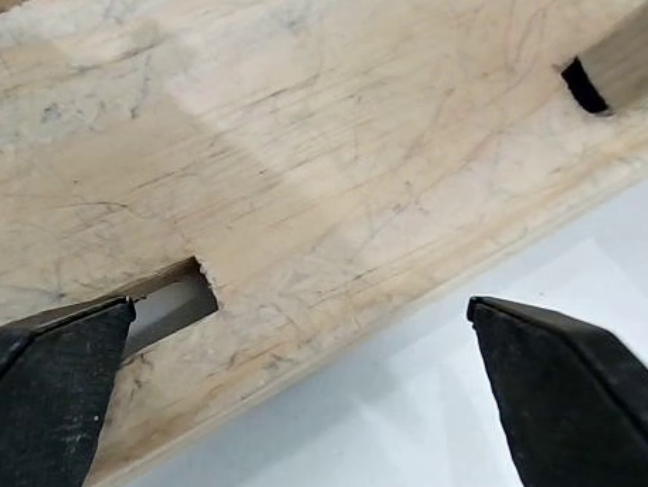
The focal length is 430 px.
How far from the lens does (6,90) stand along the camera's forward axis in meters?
0.109

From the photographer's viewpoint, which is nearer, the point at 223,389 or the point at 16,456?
the point at 16,456

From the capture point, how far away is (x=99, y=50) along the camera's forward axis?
0.120 meters

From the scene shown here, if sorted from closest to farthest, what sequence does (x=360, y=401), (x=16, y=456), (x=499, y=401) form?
(x=16, y=456), (x=499, y=401), (x=360, y=401)

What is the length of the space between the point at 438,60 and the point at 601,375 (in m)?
0.100

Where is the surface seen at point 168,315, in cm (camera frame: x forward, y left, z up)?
(10.0, 3.7, -1.7)

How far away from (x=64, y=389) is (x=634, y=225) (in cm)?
16.4

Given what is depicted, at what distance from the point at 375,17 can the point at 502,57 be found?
0.039 m

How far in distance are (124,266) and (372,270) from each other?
5.9cm

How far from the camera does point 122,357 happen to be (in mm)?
95

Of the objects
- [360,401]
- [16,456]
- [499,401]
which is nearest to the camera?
[16,456]

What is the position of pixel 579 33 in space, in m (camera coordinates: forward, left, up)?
(0.143, -0.078, 0.064)

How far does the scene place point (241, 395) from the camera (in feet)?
0.307

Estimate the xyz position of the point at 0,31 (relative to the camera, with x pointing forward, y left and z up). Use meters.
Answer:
(0.119, 0.088, 0.057)

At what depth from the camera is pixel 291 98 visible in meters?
0.120

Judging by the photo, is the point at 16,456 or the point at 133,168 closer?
the point at 16,456

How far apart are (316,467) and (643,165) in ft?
0.407

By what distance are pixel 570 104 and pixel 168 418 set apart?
0.138 meters

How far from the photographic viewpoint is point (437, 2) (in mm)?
139

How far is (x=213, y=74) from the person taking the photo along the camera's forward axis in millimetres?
121

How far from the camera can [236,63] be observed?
0.124 meters

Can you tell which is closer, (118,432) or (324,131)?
(118,432)

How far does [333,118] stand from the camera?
120 millimetres
